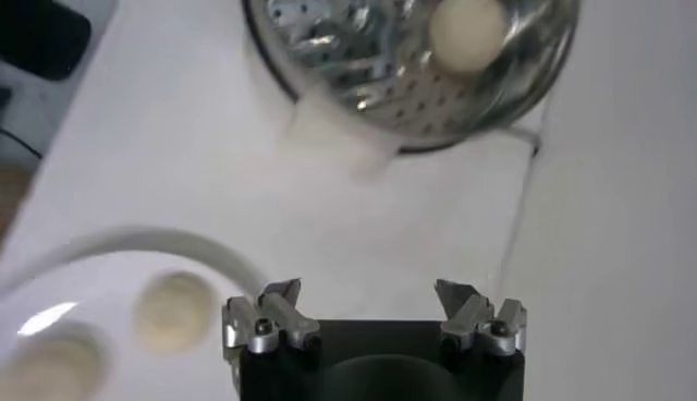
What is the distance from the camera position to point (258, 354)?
146 mm

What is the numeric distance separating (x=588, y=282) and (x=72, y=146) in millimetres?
650

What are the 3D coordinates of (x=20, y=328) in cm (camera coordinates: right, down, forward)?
(-32.2, 12.0, 34.8)

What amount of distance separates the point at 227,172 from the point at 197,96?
0.302ft

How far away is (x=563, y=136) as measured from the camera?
505 mm

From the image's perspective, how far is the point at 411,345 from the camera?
14.9 cm

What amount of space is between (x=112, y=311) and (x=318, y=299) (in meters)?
0.212

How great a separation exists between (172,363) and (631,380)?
57.8cm

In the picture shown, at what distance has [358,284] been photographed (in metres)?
0.427

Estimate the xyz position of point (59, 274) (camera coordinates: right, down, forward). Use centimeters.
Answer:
(-29.7, 7.0, 36.3)

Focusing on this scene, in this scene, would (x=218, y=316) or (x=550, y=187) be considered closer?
(x=218, y=316)

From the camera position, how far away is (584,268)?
49.2cm

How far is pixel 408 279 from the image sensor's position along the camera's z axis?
1.445 feet

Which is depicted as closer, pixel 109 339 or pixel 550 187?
pixel 109 339

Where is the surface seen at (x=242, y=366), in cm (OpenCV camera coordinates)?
(-4.3, 6.2, 13.9)

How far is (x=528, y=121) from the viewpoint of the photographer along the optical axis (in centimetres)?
49.4

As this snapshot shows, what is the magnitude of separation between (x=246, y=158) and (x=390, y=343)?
31.4 cm

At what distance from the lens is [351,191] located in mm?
432

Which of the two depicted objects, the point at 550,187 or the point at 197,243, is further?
the point at 550,187

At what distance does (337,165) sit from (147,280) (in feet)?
0.783

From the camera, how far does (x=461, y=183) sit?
46.5 centimetres
